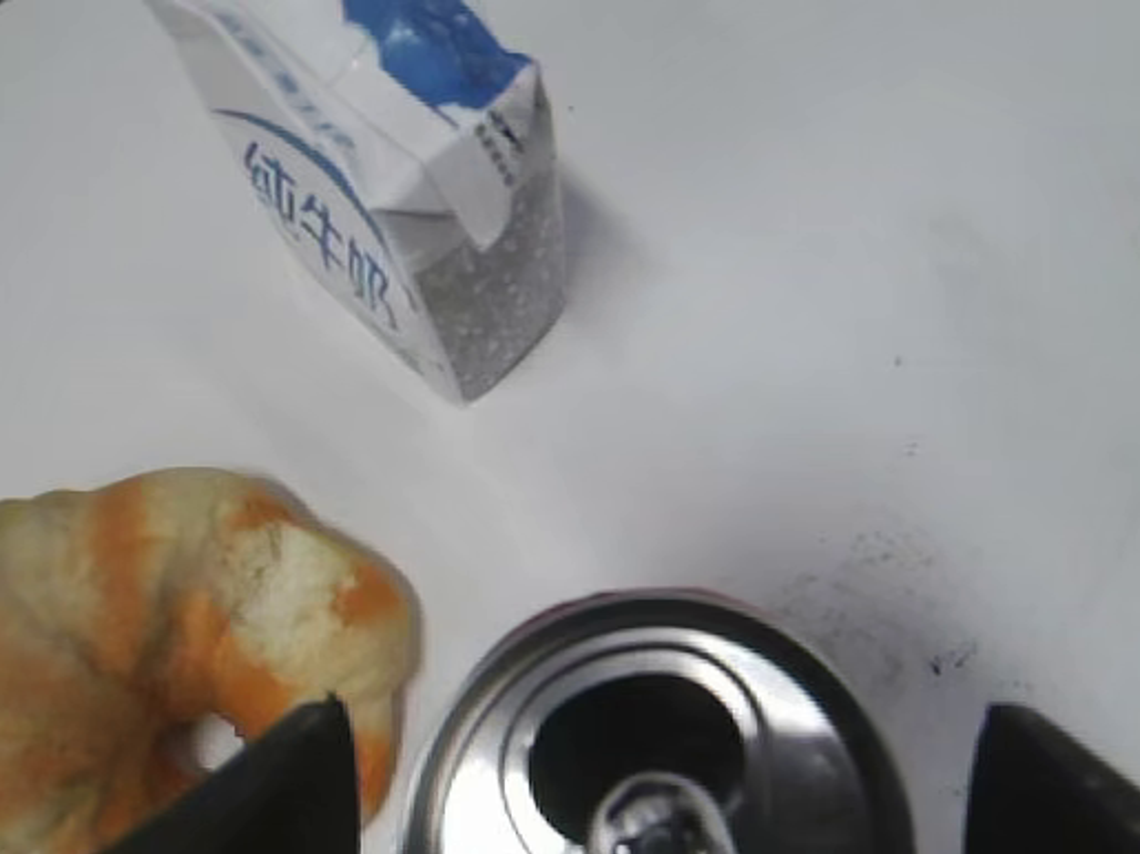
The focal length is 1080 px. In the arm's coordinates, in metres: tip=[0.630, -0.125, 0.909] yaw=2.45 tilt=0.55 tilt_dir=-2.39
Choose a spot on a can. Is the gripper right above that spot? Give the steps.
Can: at (658, 852)
Going straight down, the gripper lands at: (663, 794)
Error right in the picture ≈ -0.001 m
Error up in the picture ≈ -0.005 m
Picture right, in the arm's axes = (cos(yaw), sin(yaw)) = (cos(2.45), sin(2.45)) = (-0.770, 0.638)
Picture up, in the arm's axes = (-sin(yaw), cos(yaw)) = (-0.638, -0.770)
Move = error right · picture right + error up · picture up = -0.001 · (-0.770, 0.638) + (-0.005) · (-0.638, -0.770) = (0.004, 0.003) m
New position = tip + move = (0.630, -0.125) + (0.004, 0.003) = (0.634, -0.122) m
Length of the move = √(0.004² + 0.003²) = 0.005 m
Lined up (within 0.02 m)? 0.005 < 0.02, so yes
